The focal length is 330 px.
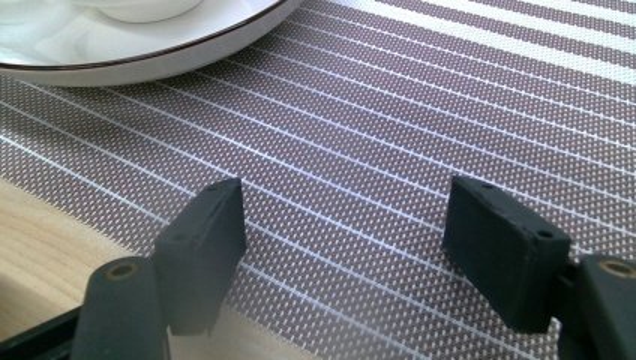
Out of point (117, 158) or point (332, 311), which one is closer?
point (332, 311)

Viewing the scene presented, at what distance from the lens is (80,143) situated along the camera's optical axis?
0.128 m

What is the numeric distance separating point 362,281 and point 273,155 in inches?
2.21

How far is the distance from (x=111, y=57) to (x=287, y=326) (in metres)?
0.135

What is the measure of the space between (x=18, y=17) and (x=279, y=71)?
129 mm

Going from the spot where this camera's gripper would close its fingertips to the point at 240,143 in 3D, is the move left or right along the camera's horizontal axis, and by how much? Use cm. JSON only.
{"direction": "left", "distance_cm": 3.9}

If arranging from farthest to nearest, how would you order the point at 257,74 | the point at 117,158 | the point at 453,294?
the point at 257,74 → the point at 117,158 → the point at 453,294

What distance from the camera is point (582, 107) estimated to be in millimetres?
135

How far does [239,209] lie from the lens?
0.084 metres

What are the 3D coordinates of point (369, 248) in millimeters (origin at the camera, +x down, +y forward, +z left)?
(22, 106, -17)

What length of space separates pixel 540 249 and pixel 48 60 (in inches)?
7.30

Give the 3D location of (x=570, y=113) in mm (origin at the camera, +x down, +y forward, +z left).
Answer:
(-27, 133, -105)

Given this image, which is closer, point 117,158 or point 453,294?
point 453,294

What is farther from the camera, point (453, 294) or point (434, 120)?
point (434, 120)

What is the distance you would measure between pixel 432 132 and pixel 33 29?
0.614ft

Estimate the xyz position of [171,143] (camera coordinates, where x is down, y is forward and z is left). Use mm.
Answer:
(-14, 128, 57)

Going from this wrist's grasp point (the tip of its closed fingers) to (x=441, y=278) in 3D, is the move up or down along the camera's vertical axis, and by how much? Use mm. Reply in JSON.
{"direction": "down", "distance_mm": 24}

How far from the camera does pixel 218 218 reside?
0.068 meters

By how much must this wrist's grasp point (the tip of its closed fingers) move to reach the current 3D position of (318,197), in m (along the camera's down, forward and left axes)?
(0.000, 0.003, 0.008)

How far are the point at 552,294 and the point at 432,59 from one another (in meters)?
0.116

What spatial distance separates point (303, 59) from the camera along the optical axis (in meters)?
0.151

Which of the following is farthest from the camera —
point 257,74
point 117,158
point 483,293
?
point 257,74

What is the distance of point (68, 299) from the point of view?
9.8cm

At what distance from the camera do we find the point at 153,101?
0.456ft

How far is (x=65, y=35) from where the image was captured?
0.494 feet

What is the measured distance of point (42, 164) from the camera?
123mm

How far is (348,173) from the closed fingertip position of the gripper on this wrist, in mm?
12
